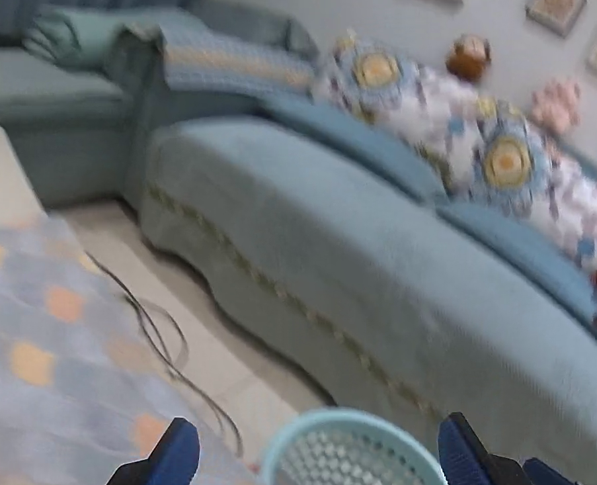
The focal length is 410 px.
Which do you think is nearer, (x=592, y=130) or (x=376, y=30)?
(x=592, y=130)

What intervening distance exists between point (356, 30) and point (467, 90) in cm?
68.1

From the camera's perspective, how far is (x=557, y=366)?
0.656m

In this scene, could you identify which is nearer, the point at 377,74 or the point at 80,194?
the point at 80,194

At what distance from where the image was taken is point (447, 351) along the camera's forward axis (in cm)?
71.3

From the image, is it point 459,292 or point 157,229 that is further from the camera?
point 157,229

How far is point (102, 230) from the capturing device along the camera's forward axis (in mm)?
1212

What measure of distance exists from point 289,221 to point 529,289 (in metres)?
0.595

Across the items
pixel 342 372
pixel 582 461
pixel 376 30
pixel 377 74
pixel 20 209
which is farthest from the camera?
pixel 376 30

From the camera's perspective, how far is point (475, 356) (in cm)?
68.0

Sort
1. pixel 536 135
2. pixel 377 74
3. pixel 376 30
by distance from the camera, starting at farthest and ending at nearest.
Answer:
pixel 376 30 > pixel 377 74 > pixel 536 135

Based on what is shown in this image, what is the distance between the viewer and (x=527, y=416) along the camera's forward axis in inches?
24.69

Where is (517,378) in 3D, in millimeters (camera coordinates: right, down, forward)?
(403, 234, 637)

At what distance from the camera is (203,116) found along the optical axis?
1.177 meters

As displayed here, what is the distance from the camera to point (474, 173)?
3.943 feet

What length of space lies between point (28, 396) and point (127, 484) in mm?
292

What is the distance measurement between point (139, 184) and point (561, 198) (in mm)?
1292

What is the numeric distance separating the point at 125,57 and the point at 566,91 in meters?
1.491

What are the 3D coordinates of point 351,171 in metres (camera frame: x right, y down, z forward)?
(0.141, -0.195, 1.095)

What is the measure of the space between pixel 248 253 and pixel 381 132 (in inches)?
24.90

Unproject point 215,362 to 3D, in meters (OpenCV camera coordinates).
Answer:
(-0.200, 0.282, 0.928)

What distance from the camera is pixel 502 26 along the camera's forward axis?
1.299m

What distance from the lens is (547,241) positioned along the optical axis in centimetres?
102.1
